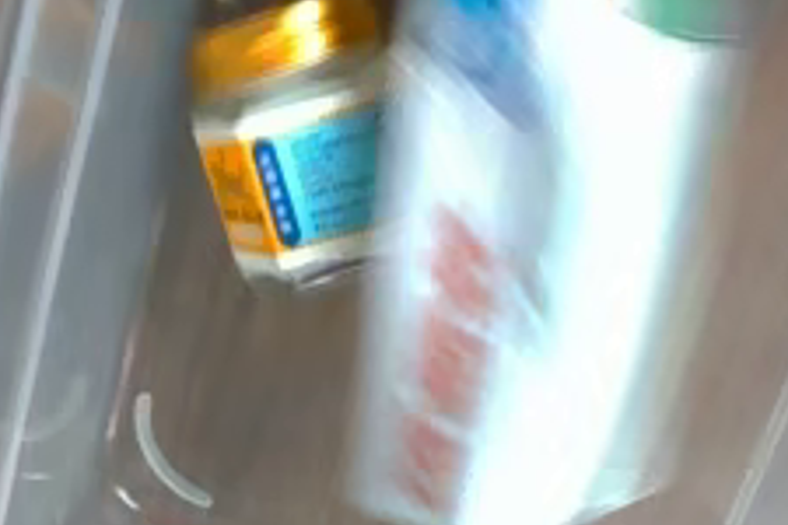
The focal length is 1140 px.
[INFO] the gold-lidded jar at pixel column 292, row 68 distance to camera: 20.4 cm
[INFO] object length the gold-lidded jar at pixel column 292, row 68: 5.2 cm
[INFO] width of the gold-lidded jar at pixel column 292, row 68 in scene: 3.4 cm
